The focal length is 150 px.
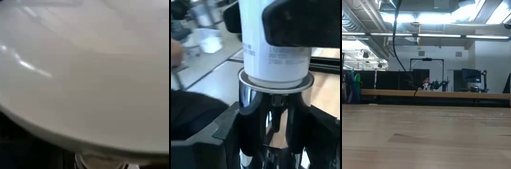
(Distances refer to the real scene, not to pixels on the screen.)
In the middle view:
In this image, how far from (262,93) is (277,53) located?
0.020 metres

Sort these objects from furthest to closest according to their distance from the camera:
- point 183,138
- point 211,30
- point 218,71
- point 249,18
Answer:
1. point 211,30
2. point 218,71
3. point 183,138
4. point 249,18

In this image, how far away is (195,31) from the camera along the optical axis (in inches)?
116.58

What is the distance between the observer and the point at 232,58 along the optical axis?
2558mm

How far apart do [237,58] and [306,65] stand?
2487 millimetres

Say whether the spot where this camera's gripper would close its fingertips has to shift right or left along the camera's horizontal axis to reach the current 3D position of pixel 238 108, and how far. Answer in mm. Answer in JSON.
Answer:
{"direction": "left", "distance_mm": 20}

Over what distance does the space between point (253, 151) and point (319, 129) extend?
35 millimetres

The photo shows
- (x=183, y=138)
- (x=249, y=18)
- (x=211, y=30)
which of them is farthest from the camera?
(x=211, y=30)

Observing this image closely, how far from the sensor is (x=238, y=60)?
7.954 feet

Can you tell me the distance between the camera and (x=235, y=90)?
1.803 meters

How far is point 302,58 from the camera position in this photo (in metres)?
0.068

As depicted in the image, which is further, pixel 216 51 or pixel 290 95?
pixel 216 51

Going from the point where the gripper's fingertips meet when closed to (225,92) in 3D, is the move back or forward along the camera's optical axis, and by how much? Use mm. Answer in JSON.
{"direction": "forward", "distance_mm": 1720}

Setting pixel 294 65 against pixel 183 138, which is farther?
pixel 183 138

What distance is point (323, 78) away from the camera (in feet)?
1.669

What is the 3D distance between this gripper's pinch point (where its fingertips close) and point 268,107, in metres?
0.037

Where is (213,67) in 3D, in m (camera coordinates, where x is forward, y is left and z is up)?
(2.472, 0.683, 0.279)

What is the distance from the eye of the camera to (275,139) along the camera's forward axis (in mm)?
78

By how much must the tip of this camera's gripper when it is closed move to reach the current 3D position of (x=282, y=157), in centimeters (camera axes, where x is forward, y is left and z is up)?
(-2.8, -0.5, -2.1)

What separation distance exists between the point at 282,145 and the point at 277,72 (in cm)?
3.9

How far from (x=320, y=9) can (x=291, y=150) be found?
0.223ft

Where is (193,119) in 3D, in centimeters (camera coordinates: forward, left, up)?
(52.9, 21.6, -12.4)

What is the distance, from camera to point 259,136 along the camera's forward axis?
77mm

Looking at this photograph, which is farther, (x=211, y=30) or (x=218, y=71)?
(x=211, y=30)

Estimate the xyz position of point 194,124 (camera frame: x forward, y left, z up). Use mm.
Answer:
(526, 211, -138)

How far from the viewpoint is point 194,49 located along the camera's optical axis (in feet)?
10.299

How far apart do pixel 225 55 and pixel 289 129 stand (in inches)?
108.66
